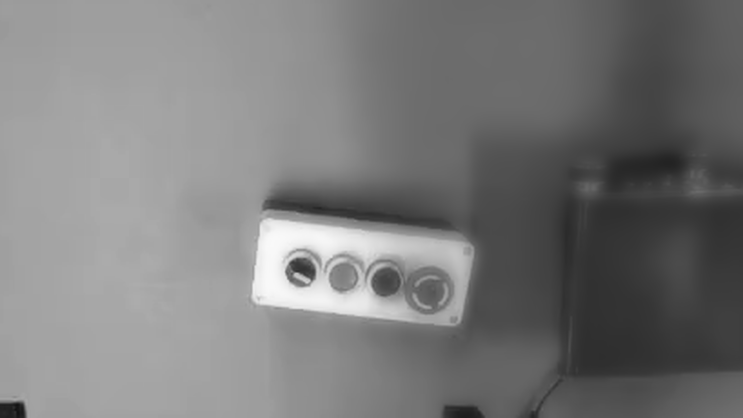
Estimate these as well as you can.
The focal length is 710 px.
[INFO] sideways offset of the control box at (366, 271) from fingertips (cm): right 7.1
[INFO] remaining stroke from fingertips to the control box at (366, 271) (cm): 39.4
